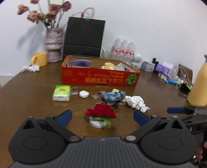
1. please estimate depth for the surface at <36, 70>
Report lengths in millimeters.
410 millimeters.
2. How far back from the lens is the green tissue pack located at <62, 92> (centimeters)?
25.9 centimeters.
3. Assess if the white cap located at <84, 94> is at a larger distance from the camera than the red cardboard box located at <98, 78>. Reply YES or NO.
NO.
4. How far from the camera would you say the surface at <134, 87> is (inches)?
16.8 inches.
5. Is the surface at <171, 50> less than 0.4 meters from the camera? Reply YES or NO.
NO.
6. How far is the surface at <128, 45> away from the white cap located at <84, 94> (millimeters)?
643 millimeters.
